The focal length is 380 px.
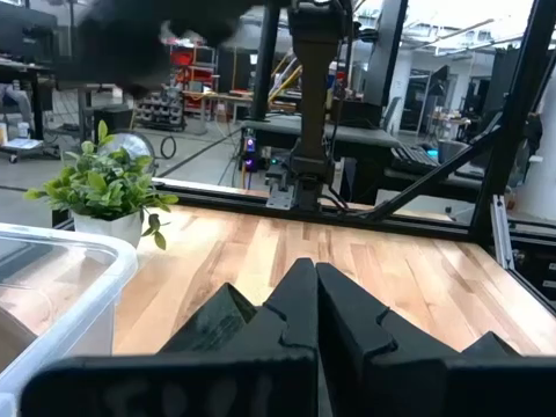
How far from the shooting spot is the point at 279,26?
1013mm

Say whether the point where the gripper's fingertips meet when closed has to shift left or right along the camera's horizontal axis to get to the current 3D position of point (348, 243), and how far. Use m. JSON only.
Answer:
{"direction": "right", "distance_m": 0.112}

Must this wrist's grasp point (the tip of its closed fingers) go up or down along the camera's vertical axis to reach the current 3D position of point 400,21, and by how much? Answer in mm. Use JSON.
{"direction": "up", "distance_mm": 485}

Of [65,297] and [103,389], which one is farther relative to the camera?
[65,297]

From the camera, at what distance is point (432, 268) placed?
1.974 feet

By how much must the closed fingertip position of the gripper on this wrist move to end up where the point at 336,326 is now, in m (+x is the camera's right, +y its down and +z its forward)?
(0.000, 0.004, -0.033)

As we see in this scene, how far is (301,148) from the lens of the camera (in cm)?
70.6

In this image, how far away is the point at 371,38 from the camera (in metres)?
1.064

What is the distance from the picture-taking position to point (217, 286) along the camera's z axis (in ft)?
1.614

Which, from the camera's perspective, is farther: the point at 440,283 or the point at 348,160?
the point at 348,160

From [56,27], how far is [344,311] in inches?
174.20

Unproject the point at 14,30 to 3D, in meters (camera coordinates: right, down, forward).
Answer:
(-2.305, -1.556, 3.301)

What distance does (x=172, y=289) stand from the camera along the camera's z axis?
47.6 centimetres

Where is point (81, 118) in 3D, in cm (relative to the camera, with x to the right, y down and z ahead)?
(-184.5, -84.3, 354.4)

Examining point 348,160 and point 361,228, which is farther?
point 348,160

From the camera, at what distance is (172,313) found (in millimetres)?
430

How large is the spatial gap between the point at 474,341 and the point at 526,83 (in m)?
0.462

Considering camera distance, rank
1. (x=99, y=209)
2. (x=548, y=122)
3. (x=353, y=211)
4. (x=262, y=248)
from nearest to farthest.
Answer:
(x=99, y=209) → (x=262, y=248) → (x=353, y=211) → (x=548, y=122)

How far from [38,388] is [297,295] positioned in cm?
5.2

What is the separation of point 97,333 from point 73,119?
13.395 ft

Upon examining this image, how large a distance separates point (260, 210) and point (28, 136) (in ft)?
12.344

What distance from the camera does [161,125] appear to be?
419.5cm

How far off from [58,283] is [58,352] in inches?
4.34

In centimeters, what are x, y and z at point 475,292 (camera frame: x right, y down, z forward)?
(29.1, 12.4, 54.2)

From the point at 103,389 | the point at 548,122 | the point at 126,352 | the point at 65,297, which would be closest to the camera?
the point at 103,389

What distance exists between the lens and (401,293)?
52.2 centimetres

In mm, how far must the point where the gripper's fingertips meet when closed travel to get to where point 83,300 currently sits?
138
